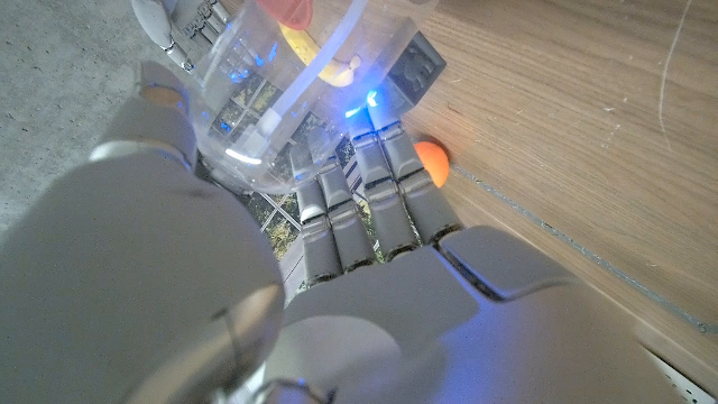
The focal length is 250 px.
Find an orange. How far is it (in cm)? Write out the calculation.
Position in the image: (432, 155)
Endpoints: (425, 142), (446, 179)
Apparent size = sqrt((446 - 425)^2 + (179 - 142)^2) = 43 px
Physical size: about 6.2 cm
Distance from the camera = focal length * physical size / apparent size = 250 * 6.2 / 43 = 36.0 cm
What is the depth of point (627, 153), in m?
0.196
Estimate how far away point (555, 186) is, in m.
0.285
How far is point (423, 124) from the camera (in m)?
0.383
